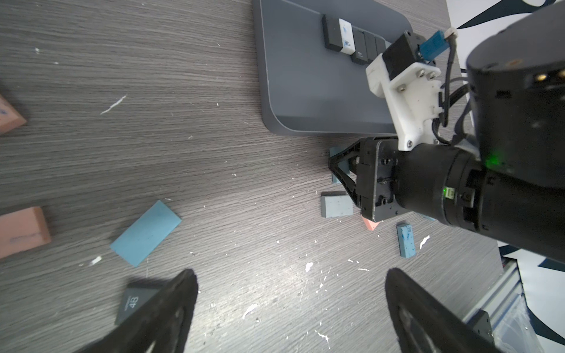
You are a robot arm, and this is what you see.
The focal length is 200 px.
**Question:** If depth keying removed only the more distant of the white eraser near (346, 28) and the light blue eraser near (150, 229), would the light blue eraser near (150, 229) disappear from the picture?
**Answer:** No.

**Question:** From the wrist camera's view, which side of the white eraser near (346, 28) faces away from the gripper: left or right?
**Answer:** Right.

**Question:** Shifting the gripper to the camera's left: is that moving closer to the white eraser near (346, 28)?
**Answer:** No.

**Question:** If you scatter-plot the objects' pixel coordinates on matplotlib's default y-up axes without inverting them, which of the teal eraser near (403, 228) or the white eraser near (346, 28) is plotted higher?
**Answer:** The teal eraser.

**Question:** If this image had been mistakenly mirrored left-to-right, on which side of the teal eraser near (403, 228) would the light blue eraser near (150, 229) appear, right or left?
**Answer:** Right.

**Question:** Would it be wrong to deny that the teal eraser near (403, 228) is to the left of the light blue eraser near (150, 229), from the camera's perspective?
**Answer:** No.

